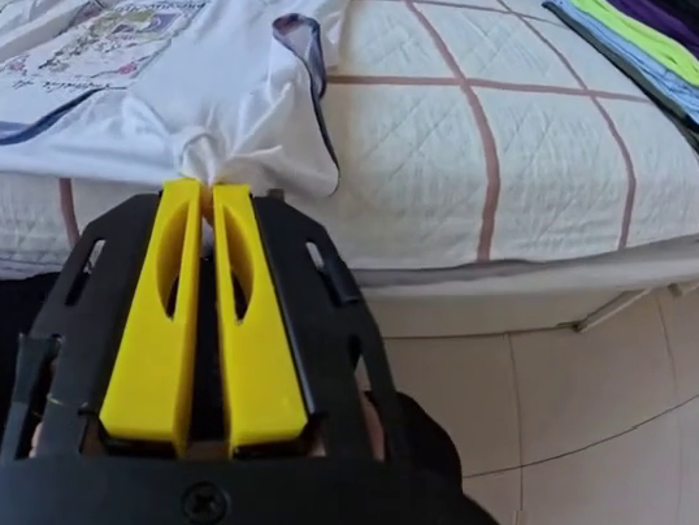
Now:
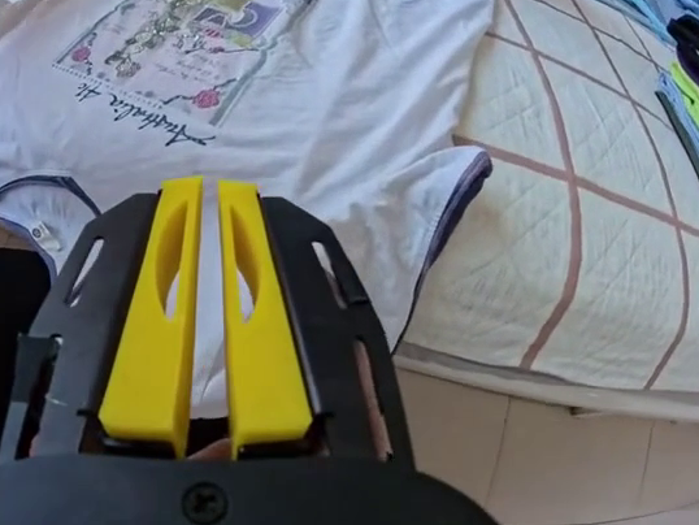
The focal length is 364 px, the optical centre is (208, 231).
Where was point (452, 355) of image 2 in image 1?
[407, 269]
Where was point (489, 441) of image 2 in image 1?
[501, 382]
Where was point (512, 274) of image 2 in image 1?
[429, 170]
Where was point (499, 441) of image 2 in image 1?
[512, 379]
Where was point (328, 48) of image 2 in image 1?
[216, 42]
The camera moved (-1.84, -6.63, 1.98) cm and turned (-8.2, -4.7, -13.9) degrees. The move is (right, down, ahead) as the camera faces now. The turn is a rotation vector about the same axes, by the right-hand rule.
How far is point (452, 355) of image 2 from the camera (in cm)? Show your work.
Match in image 1: (407, 269)
Lens distortion: too large to triangulate
Depth by eye ≈ 24.8 cm
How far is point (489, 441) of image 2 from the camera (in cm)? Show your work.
Match in image 1: (501, 382)
Lens distortion: too large to triangulate
Depth by eye ≈ 55.7 cm
